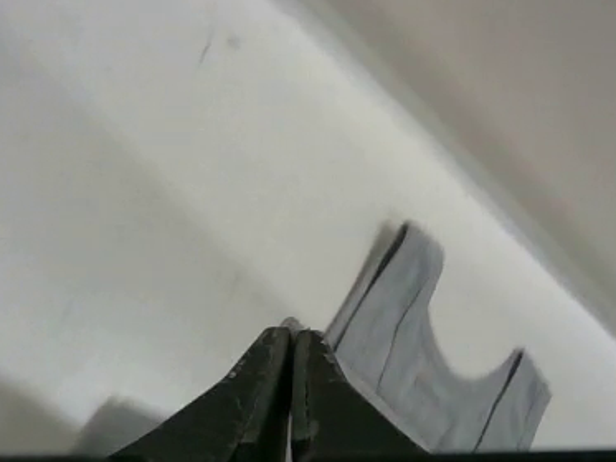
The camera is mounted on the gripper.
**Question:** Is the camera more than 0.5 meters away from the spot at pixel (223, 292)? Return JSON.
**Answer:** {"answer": false}

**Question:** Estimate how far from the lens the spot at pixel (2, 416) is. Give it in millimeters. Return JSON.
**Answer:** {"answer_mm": 280}

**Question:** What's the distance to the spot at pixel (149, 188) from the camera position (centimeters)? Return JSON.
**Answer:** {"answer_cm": 34.4}

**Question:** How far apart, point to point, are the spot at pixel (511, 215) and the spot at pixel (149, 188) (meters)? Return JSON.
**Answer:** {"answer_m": 0.312}

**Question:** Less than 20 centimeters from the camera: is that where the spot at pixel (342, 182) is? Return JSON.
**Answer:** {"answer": false}

